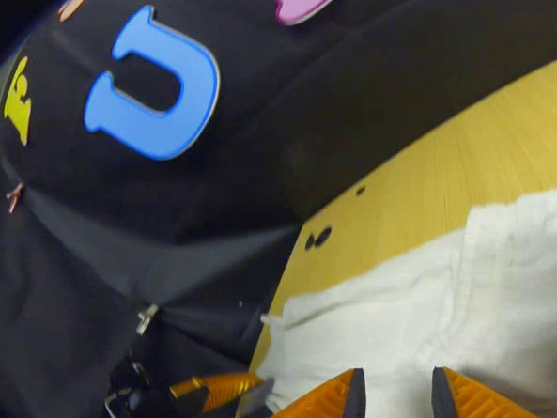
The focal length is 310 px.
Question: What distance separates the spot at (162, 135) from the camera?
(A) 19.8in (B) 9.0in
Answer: A

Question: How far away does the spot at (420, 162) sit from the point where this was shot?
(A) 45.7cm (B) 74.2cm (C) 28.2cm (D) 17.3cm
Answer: A

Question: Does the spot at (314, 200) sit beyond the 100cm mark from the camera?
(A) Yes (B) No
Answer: B

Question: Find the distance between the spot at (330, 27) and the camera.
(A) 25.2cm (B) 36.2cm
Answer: B

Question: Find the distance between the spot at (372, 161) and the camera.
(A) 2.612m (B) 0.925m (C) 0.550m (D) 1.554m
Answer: C

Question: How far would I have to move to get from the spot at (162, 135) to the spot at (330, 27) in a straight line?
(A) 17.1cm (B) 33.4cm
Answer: B

